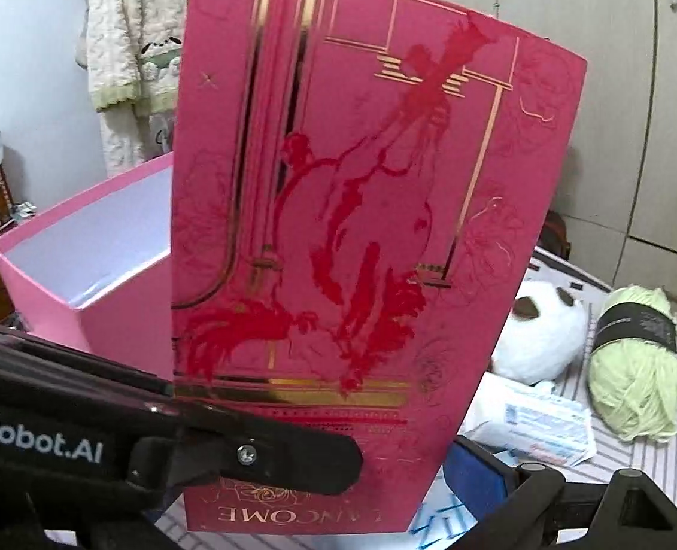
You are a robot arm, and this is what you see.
* **farther one between the pink envelope at <352, 264> and the surface at <592, 372>:** the surface at <592, 372>
* **the surface at <577, 273> depth estimate:** 46.9 cm
* **the surface at <628, 410> depth from viewpoint:** 23.7 cm
* **the surface at <185, 188> distance from viewpoint:** 8.5 cm
* **sensor-to-surface at <378, 441> distance:** 11.9 cm
* **depth reading for the surface at <166, 168>:** 45.1 cm
